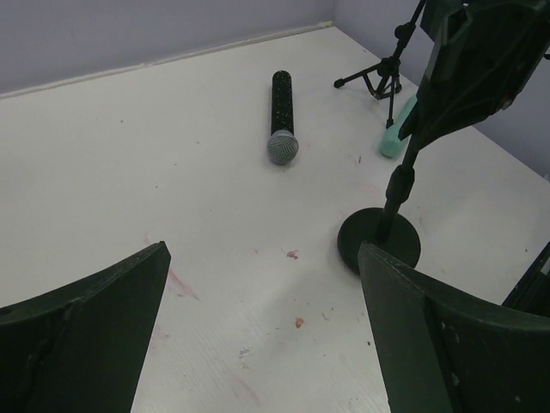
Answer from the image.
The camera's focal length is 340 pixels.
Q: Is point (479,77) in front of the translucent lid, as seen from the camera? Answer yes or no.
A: I can't find the translucent lid in this picture.
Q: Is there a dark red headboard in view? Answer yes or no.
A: No.
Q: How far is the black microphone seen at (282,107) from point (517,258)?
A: 18.1 inches.
